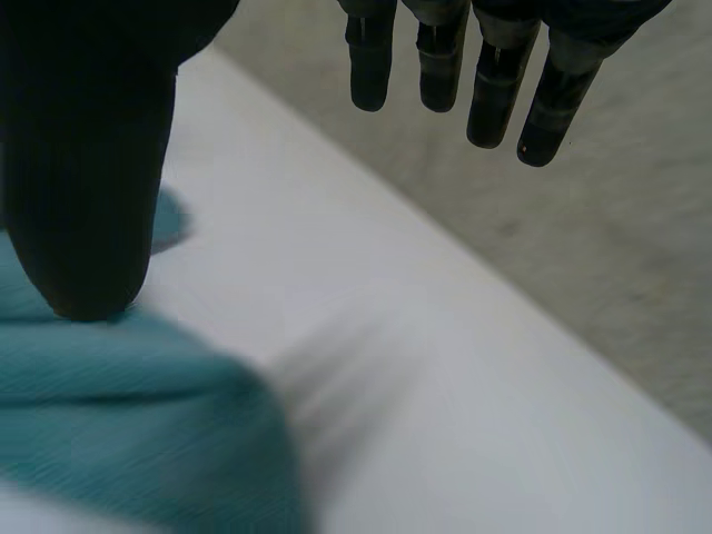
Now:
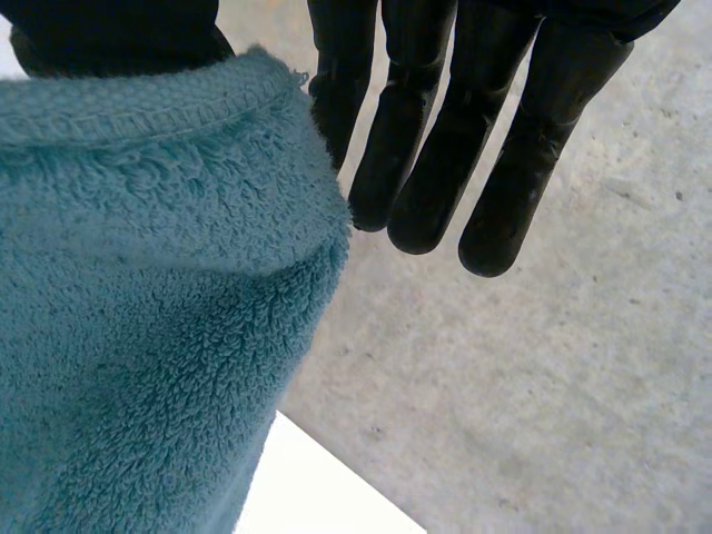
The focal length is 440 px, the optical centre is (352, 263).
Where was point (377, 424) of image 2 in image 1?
[507, 220]
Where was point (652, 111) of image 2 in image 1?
out of view
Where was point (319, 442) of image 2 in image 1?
[450, 234]
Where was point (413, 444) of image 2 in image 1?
[548, 238]
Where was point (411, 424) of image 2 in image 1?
[548, 218]
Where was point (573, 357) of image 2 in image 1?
out of view
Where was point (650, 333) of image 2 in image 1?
out of view
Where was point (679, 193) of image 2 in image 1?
out of view
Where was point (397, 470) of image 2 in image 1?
[528, 262]
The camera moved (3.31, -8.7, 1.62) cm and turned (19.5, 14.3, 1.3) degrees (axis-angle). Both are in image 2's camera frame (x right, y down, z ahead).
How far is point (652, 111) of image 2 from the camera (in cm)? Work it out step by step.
In image 1: out of view, so can't triangulate
Estimated depth ≈ 58.5 cm
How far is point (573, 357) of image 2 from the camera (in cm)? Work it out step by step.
In image 1: out of view, so can't triangulate
Estimated depth ≈ 60.3 cm
